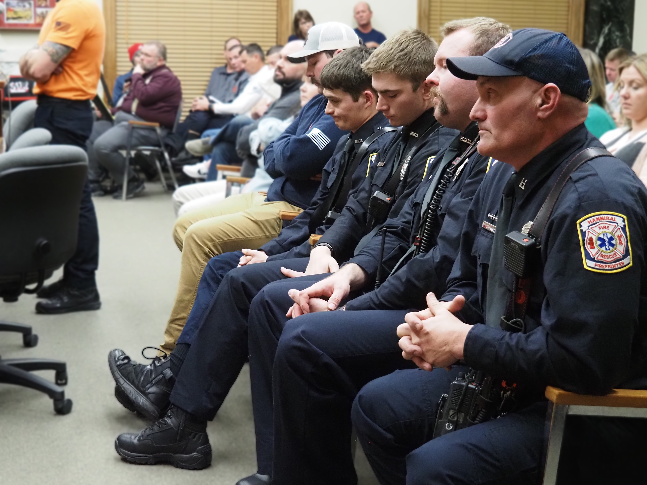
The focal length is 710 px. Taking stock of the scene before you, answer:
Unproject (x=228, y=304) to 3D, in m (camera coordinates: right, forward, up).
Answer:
(-0.28, 2.08, -0.18)

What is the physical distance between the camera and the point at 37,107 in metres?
3.50

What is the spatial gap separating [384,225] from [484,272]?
56cm

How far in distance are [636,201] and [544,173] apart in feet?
0.60

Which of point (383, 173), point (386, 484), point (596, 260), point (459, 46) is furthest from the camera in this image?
point (383, 173)

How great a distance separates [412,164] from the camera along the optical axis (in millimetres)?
2008

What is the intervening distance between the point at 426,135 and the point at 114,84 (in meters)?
6.47

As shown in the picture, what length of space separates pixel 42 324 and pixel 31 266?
90cm

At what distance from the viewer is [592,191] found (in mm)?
1196

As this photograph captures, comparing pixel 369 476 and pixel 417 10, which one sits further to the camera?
pixel 417 10

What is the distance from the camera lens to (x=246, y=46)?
21.9 ft

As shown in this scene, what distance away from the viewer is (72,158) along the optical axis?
2.56m

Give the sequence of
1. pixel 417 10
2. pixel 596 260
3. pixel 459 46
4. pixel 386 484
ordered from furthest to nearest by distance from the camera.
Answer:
pixel 417 10, pixel 459 46, pixel 386 484, pixel 596 260

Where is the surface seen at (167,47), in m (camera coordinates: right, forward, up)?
(-1.80, 8.23, 2.24)

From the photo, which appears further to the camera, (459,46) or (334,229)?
(334,229)

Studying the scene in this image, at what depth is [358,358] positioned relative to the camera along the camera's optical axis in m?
1.60

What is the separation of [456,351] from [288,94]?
286cm

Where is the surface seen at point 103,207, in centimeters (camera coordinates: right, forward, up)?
(-194, 629, 30)

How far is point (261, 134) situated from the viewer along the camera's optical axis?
369 centimetres

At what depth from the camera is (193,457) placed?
80.8 inches

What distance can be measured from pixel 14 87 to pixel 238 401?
5.97m

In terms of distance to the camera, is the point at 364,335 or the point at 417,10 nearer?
the point at 364,335

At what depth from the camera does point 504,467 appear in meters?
1.21
